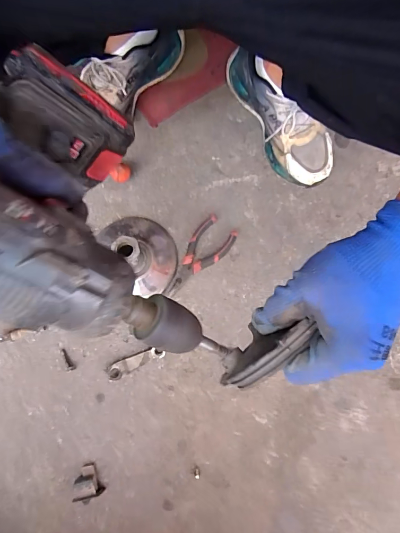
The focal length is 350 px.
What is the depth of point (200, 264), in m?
0.548
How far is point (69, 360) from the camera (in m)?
0.524
